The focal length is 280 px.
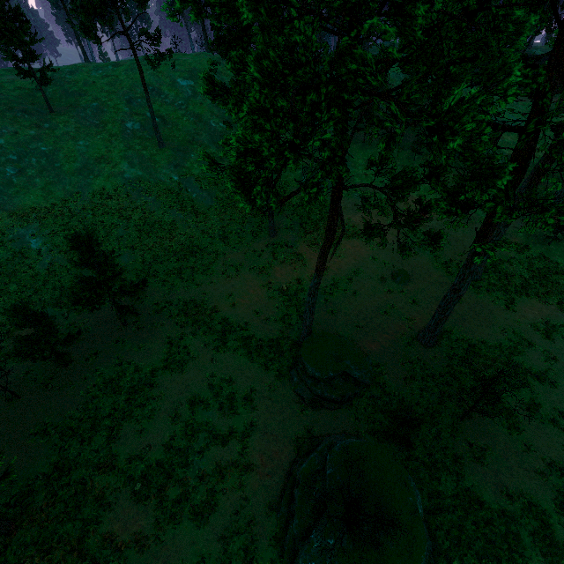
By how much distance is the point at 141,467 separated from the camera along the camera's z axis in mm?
16109

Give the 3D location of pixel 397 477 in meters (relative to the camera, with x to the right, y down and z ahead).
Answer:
(5.53, 9.31, 13.45)

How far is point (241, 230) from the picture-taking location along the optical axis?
31.8 metres

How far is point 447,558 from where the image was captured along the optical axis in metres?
13.3

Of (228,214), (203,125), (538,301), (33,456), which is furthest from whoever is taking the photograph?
(203,125)

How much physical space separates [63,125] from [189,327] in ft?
111

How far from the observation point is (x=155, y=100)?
43.6 m

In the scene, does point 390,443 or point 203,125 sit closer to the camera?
point 390,443

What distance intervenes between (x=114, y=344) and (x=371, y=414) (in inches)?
765

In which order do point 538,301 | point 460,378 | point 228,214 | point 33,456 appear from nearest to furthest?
1. point 33,456
2. point 460,378
3. point 538,301
4. point 228,214

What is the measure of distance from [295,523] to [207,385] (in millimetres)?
9622

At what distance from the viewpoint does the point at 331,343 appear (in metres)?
20.8

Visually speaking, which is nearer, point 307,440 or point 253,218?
point 307,440

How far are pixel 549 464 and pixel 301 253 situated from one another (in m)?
23.0

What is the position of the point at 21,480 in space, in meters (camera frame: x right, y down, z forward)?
(-13.99, 10.67, 15.15)

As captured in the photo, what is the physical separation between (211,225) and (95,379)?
62.1 feet

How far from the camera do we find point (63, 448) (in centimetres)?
1631

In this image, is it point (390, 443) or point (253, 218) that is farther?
point (253, 218)

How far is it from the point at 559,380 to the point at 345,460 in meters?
17.2

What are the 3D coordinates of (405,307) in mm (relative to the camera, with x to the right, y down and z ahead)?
(10894, 2210, 24812)

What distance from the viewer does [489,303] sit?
24.9 m

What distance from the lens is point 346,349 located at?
68.8ft

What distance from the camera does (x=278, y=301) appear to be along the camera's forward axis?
25391 millimetres
